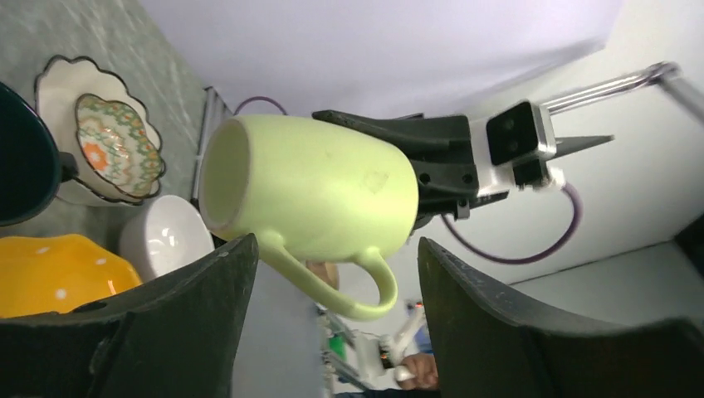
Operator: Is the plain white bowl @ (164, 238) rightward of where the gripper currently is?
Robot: Nope.
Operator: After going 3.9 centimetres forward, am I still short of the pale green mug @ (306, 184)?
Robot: Nope.
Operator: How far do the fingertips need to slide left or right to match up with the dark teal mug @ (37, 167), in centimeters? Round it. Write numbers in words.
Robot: Left nineteen centimetres.
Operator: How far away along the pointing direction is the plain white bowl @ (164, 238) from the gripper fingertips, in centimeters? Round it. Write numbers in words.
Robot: Fourteen centimetres.
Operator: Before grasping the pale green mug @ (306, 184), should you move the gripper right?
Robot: Nope.
